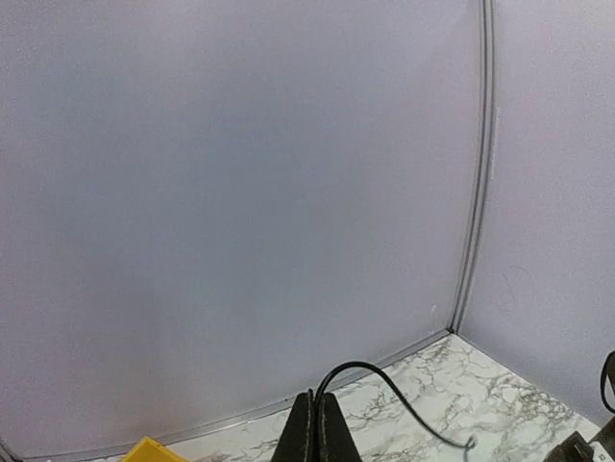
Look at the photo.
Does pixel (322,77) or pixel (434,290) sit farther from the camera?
Pixel (434,290).

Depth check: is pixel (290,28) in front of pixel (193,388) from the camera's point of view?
Yep.

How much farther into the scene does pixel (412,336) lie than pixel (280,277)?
Approx. 0.253m.

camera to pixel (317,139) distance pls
Approx. 0.510m.

